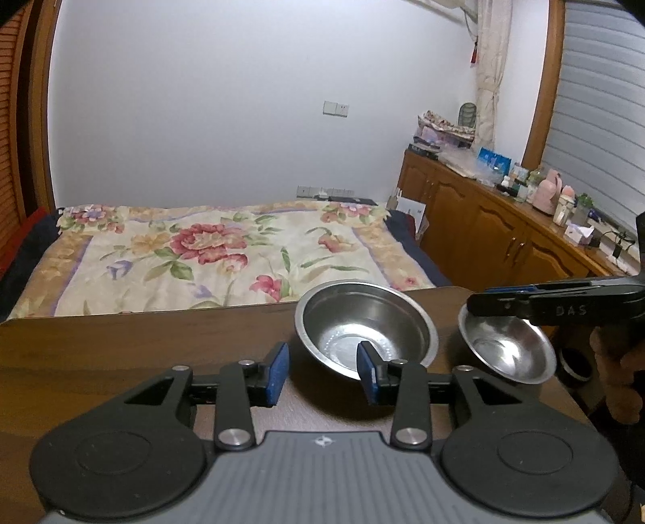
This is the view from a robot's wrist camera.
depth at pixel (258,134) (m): 1.69
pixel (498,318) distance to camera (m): 0.32
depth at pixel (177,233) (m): 0.96
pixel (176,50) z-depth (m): 1.20
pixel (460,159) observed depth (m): 1.64
